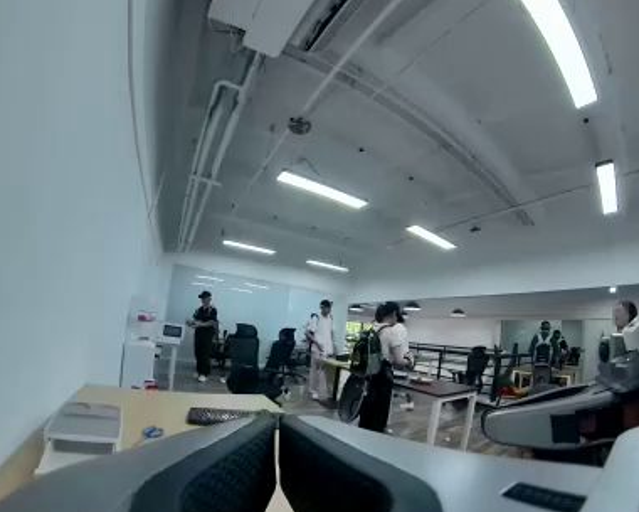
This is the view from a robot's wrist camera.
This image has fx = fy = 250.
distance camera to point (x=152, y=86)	4.0 ft
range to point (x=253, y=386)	8.4 ft
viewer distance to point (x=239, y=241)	17.0 ft
